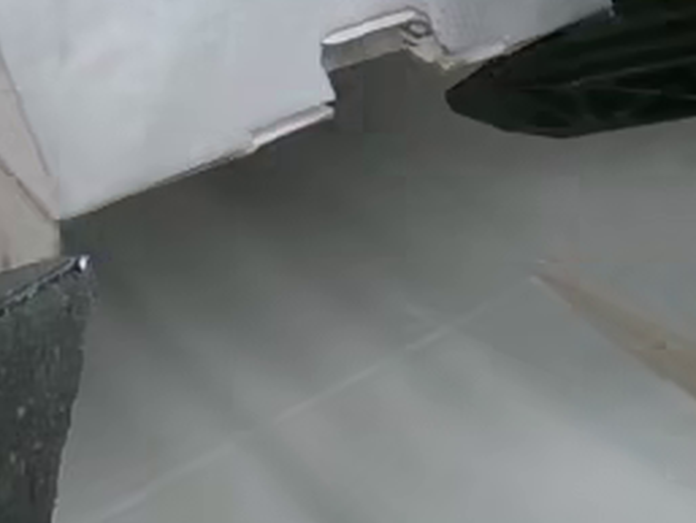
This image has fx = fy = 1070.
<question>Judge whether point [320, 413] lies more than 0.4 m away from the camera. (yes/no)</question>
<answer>no</answer>
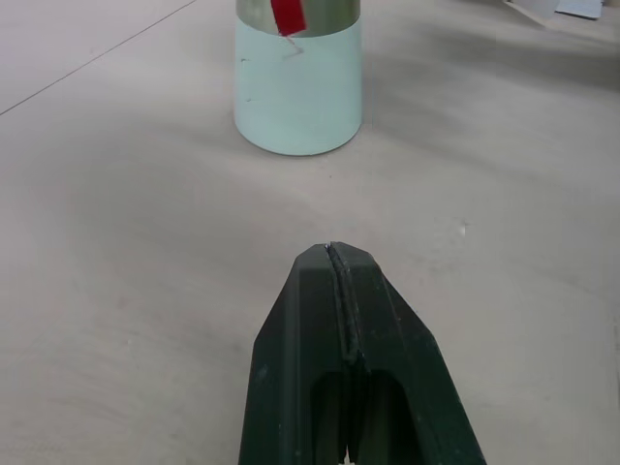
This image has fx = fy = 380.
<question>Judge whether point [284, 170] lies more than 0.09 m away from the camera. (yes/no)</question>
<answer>yes</answer>
